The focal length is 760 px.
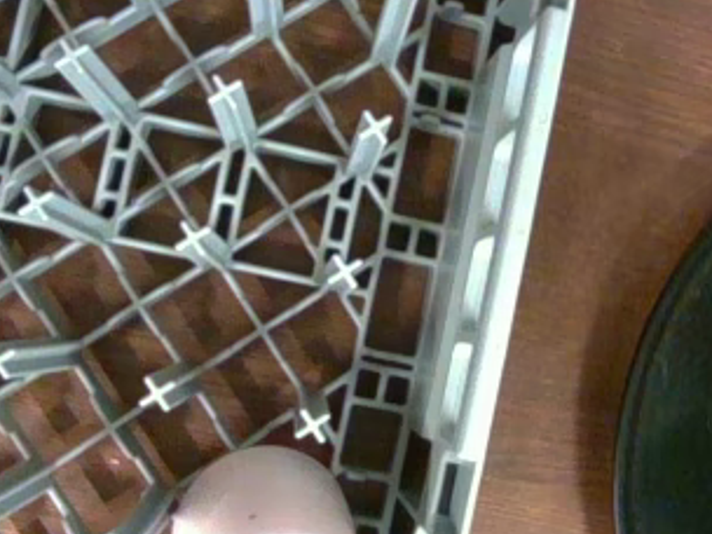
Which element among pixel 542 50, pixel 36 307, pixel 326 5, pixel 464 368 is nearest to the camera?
pixel 542 50

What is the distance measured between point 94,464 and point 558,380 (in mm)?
216

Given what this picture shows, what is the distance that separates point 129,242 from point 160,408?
7.5 centimetres

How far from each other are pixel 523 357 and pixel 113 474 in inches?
7.67

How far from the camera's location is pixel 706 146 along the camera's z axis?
373 mm

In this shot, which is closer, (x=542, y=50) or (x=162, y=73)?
(x=542, y=50)

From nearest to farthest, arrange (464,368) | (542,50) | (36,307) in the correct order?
(542,50)
(464,368)
(36,307)

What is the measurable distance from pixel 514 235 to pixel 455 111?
113 mm

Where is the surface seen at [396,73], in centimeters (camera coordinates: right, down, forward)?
(1.9, -8.7, 34.8)

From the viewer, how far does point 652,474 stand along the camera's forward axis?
1.162ft

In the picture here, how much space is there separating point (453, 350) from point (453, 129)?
0.366 feet

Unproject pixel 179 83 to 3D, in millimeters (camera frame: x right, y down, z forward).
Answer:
(-78, -81, 341)

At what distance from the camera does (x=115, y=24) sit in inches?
13.48

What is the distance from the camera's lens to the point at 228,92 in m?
0.271

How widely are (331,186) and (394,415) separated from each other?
0.349 feet

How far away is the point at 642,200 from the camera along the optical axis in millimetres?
369

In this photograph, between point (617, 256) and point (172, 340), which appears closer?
point (172, 340)

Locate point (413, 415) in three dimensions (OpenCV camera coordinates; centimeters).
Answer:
(2.5, 6.4, 32.6)

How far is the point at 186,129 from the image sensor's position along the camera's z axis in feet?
1.113

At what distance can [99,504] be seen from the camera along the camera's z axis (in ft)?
1.105

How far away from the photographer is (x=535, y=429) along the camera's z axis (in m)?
0.357

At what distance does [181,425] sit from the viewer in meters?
0.340

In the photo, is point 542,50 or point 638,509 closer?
point 542,50
